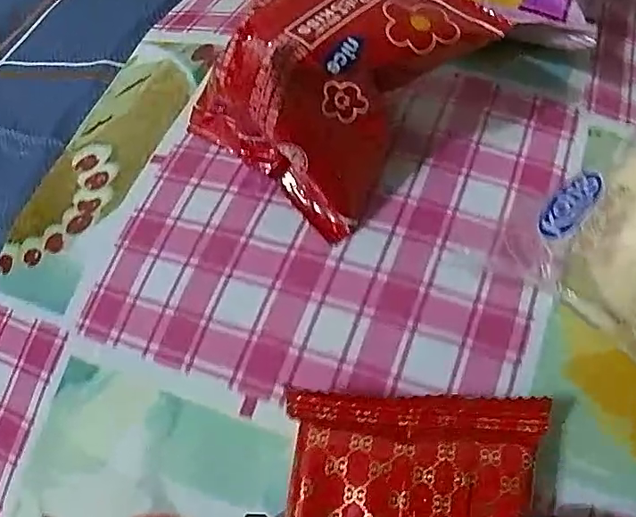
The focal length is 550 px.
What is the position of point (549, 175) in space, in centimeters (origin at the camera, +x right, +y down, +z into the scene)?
(6.8, -2.8, 15.6)

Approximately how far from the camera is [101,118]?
19.4cm

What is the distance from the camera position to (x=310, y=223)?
15.5 centimetres

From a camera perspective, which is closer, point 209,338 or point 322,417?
point 322,417

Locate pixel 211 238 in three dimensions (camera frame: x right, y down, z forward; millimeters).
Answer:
(-31, -7, 159)

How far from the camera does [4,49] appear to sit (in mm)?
238

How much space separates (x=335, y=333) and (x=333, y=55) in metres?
0.070

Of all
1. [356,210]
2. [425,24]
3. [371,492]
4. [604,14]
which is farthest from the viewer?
[604,14]

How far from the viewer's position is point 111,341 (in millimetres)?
148

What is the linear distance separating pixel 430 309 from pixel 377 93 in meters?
0.059

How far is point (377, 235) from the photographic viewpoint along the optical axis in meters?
0.152

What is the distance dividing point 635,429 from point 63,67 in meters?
0.254

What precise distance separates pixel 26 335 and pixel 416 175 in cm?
12.8

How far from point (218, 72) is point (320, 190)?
0.146 feet

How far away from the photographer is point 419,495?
0.106m

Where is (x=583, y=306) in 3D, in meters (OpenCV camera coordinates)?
(0.063, 0.010, 0.121)

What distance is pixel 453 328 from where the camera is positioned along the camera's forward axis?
0.445ft

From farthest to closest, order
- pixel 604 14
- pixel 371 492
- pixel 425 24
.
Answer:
1. pixel 604 14
2. pixel 425 24
3. pixel 371 492

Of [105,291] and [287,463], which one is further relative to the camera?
[105,291]

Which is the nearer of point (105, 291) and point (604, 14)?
point (105, 291)

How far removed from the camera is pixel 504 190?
6.08 inches

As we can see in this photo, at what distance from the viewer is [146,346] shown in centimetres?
14.5

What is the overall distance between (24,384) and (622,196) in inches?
6.57
